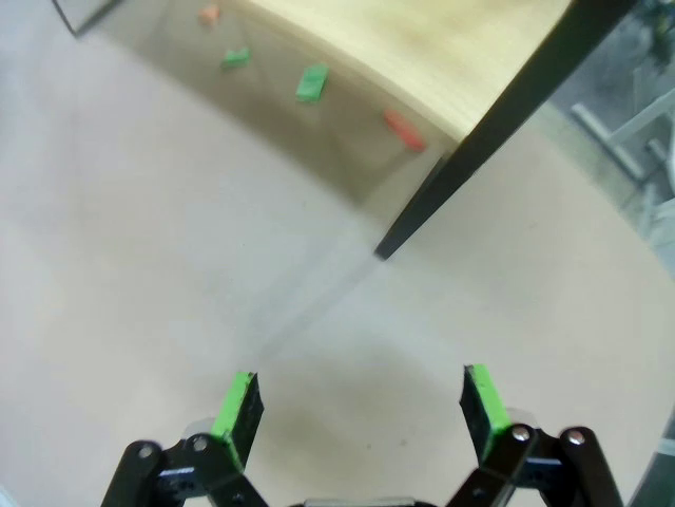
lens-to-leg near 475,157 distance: 5.0 inches
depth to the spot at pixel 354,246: 11.3 inches
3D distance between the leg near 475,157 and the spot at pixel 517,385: 9.0 inches
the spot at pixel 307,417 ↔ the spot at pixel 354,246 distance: 5.2 inches
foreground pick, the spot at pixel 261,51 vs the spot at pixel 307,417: the spot at pixel 307,417
